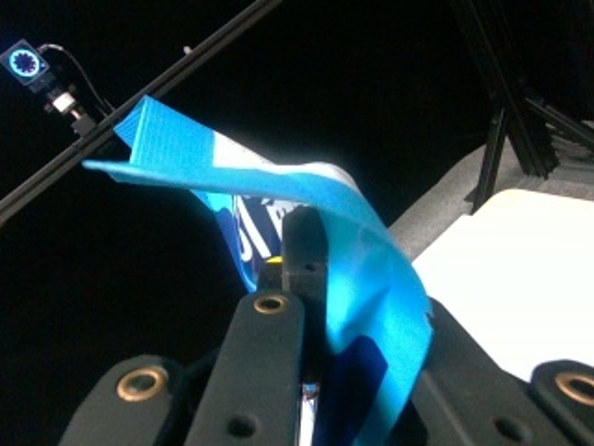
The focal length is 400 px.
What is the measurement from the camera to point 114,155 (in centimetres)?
94.5

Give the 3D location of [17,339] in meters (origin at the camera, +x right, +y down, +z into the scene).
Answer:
(-0.725, 0.301, 1.005)

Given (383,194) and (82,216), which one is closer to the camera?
(82,216)

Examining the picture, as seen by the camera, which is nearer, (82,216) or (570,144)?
(82,216)

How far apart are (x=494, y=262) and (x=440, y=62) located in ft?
3.401

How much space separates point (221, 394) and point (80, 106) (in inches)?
40.81

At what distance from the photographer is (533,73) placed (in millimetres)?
1287

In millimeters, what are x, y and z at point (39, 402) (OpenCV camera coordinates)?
(-706, 492, 1067)

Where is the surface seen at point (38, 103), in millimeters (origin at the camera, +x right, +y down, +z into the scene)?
(-603, -279, 904)

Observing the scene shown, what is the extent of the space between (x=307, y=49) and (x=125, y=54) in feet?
1.552

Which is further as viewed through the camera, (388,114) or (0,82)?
(388,114)

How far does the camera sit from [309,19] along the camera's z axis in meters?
1.085

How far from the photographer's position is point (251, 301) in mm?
73

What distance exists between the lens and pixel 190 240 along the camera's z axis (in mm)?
1109

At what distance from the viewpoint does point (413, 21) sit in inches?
47.79

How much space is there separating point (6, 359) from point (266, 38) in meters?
1.079

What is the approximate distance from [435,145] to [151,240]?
956 millimetres

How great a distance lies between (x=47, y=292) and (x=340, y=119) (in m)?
0.931

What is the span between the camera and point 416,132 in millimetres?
1328

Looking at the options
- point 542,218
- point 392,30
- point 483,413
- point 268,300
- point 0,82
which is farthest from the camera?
point 392,30

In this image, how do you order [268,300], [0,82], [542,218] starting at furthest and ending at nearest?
[0,82]
[542,218]
[268,300]

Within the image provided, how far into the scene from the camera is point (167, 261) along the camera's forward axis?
110.0cm

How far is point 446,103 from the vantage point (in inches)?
52.74
